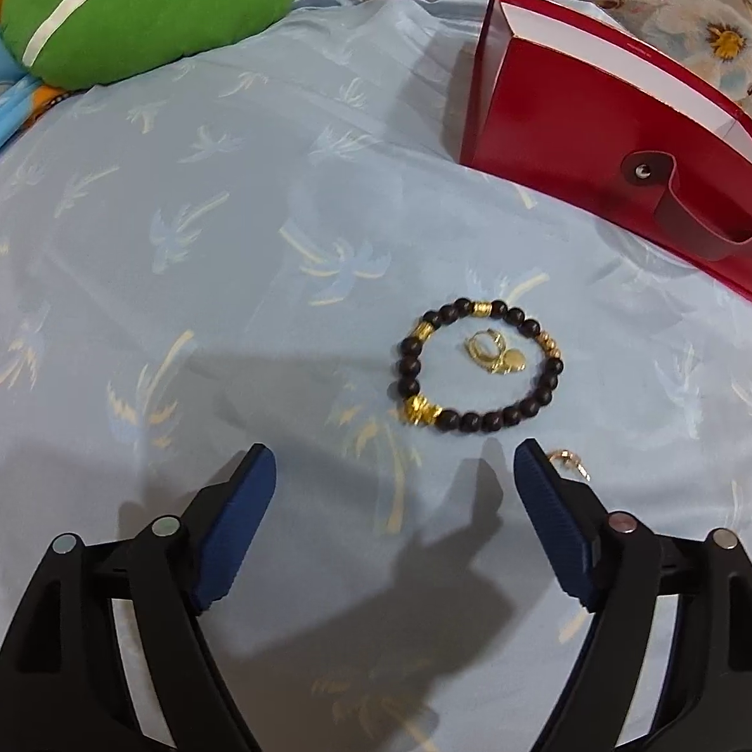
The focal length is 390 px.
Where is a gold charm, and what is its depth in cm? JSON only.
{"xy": [499, 359], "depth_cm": 14.9}
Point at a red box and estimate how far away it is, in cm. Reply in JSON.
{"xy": [580, 113], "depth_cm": 15.8}
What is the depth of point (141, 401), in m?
0.122
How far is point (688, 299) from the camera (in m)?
0.183
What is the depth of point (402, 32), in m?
0.299
